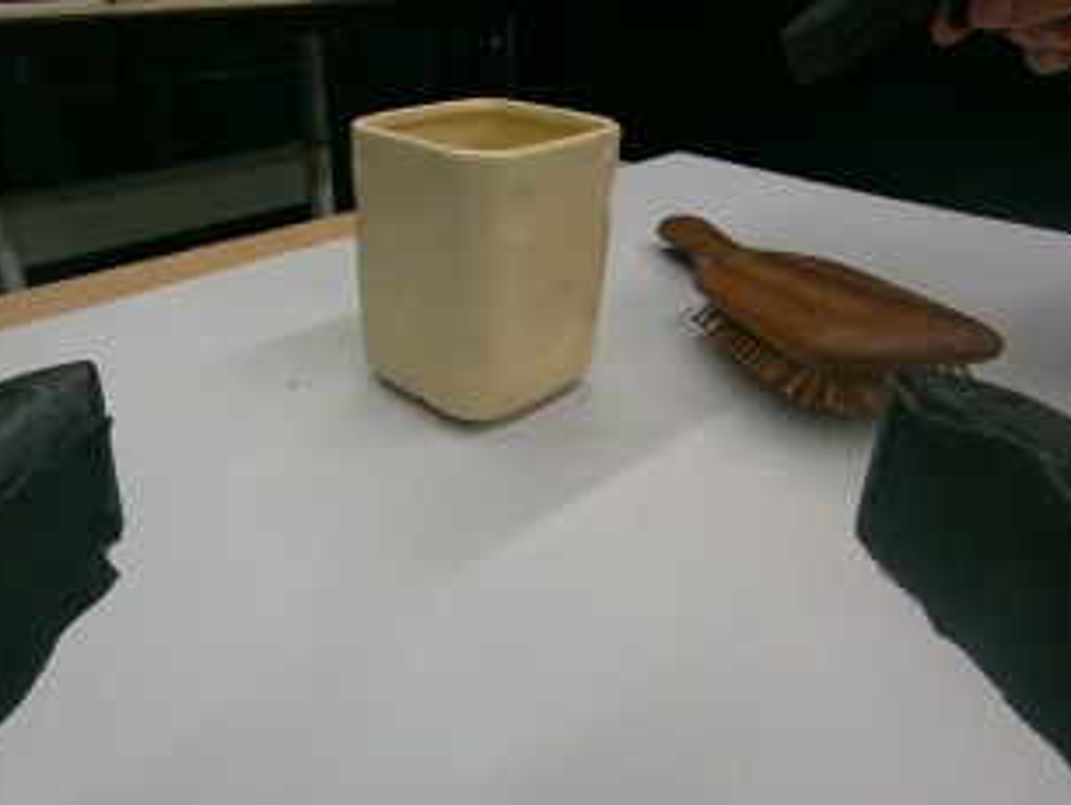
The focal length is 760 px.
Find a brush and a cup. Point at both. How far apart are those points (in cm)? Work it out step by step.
Brush: at (817, 323), depth: about 28.8 cm
Cup: at (481, 169), depth: about 24.7 cm
Offset in the image plane: about 13.8 cm
Depth offset = 28.8 - 24.7 = 4.1 cm
Distance = sqrt(offset in the image plane^2 + depth offset^2) = sqrt(13.8^2 + 4.1^2) = 14.4 cm
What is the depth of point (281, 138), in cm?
187.1
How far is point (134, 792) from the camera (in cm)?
17.3
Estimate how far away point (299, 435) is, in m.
0.304
